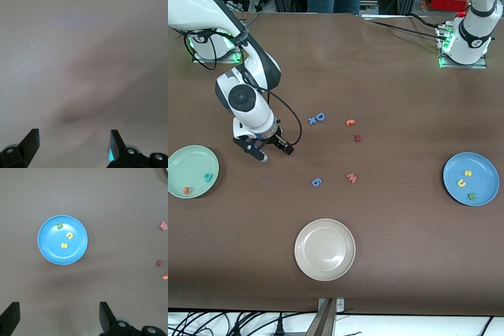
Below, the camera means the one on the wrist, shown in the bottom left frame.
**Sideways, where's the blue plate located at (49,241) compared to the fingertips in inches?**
Looks like 2.6 inches left.

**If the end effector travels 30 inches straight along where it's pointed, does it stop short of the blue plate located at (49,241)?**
no

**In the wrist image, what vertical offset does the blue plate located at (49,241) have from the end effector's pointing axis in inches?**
Just 3.0 inches up.

